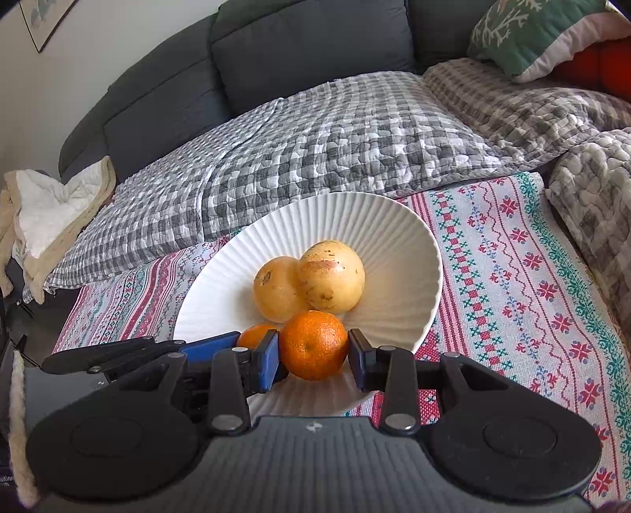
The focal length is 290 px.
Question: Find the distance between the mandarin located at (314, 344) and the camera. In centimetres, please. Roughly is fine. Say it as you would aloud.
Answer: Thirteen centimetres

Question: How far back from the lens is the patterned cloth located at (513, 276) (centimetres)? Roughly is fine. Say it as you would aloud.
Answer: Eighteen centimetres

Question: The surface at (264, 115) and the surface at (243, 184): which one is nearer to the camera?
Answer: The surface at (243, 184)

